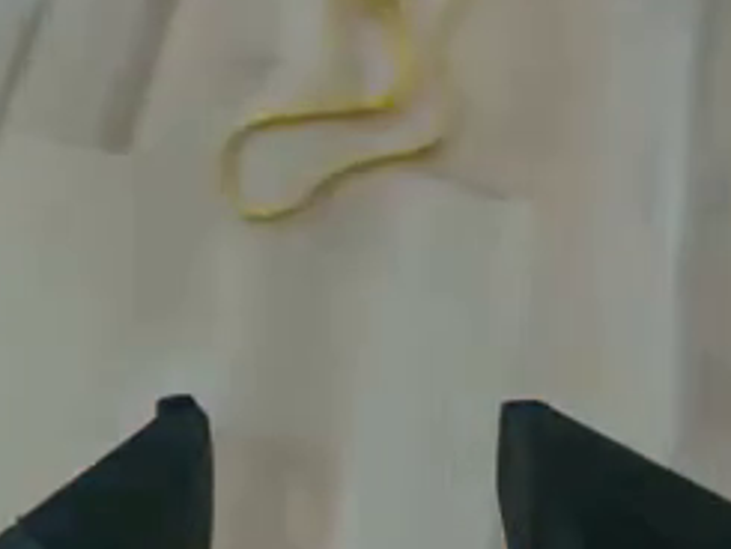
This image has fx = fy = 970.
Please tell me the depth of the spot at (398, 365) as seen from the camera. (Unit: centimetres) around 29 centimetres
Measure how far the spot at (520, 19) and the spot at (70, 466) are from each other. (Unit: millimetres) around 212 millimetres
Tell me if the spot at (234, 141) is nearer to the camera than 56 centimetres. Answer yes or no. yes
